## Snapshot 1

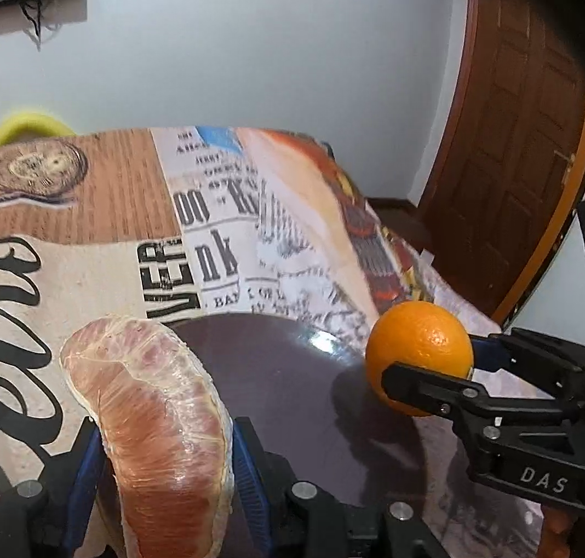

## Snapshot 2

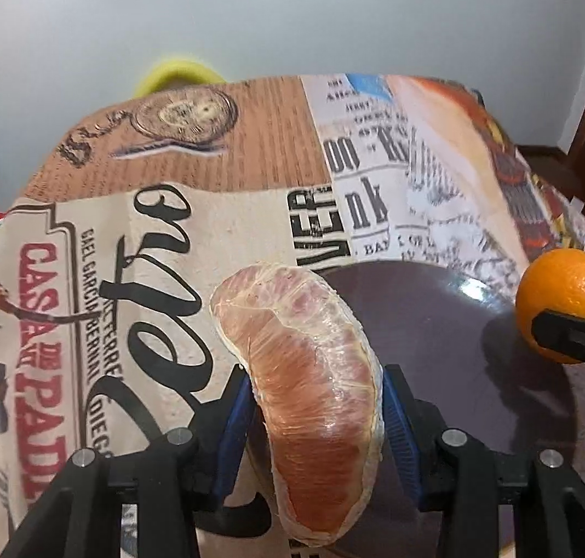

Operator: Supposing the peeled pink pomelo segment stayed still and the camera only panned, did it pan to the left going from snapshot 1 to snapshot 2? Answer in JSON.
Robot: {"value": "yes"}
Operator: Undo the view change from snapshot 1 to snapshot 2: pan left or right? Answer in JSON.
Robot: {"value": "right"}
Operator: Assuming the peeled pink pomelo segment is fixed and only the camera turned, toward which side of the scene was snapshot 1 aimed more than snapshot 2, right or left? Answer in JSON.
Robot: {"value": "right"}
